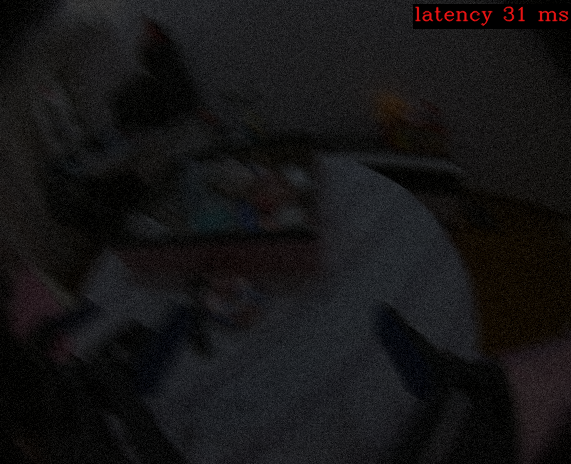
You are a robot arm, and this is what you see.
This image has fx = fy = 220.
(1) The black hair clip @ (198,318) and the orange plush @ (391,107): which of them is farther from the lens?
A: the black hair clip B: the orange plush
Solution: B
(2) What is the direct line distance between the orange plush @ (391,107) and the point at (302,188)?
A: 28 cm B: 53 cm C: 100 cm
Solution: C
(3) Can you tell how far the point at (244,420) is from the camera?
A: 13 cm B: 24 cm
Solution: A
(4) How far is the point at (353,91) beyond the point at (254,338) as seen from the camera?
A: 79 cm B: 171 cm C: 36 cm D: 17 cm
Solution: A
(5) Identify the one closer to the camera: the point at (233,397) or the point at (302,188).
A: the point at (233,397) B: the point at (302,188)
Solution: A
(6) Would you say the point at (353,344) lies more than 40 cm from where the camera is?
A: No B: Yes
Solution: A
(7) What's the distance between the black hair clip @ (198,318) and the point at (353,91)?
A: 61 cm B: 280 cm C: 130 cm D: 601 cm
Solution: C
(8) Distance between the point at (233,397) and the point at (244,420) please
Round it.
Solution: 2 cm.
